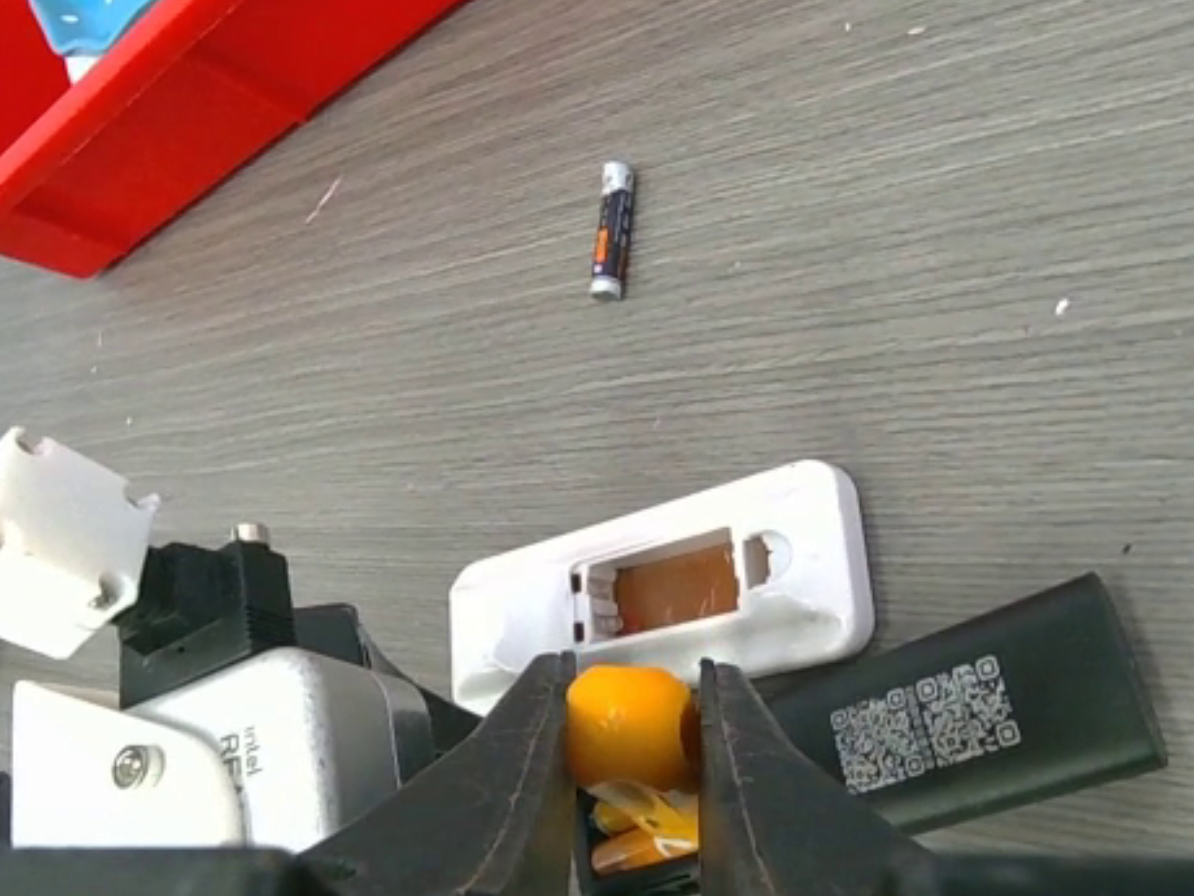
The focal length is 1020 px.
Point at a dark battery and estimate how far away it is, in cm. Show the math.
Pixel: (611, 248)
Endpoints: (606, 298), (621, 161)
Size in pixels = √((621 − 606)² + (298 − 161)²) = 138 px
Real size ≈ 4.3 cm
Depth = focal length × real size / size in pixels = 1020 × 4.3 / 138 = 31.8 cm
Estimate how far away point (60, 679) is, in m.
0.475
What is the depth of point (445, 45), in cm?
38.3
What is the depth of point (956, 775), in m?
0.211
